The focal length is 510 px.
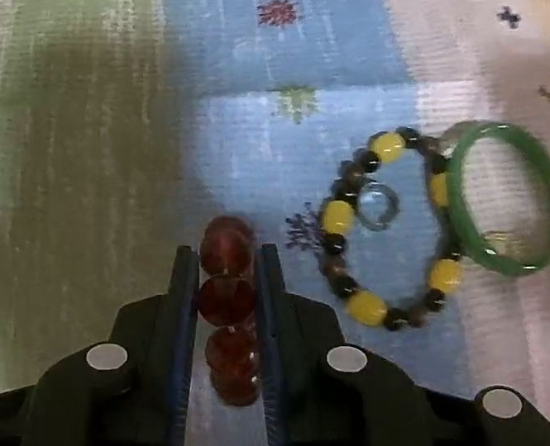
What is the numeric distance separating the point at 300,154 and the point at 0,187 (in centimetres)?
13.1

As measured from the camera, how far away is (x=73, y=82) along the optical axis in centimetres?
21.6

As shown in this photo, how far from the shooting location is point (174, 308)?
0.310 ft

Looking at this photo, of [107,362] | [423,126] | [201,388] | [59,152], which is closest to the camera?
[107,362]

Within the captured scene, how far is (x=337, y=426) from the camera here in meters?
0.072

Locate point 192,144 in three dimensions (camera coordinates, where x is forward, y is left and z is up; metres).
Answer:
(0.214, 0.035, 0.033)

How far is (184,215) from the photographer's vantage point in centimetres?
20.4

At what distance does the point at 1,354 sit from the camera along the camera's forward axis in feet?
0.562

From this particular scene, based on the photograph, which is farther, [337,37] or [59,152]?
[337,37]

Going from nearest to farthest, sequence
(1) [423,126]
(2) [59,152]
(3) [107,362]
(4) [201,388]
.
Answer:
(3) [107,362]
(4) [201,388]
(2) [59,152]
(1) [423,126]

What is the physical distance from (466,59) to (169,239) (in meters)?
0.177

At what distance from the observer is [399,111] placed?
0.759 ft

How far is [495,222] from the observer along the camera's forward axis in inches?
8.65

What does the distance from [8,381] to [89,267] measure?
5.7 centimetres

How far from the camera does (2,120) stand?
20.3 centimetres

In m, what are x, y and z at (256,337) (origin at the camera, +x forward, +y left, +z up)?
(0.112, 0.004, -0.026)

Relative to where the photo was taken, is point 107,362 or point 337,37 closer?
point 107,362

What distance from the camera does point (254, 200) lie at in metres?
0.210

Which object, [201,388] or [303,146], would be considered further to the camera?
[303,146]

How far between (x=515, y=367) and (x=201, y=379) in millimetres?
132

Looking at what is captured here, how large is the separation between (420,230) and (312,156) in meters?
0.057

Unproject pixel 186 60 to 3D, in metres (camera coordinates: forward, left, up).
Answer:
(0.227, 0.041, 0.076)

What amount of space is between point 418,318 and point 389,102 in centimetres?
10.1
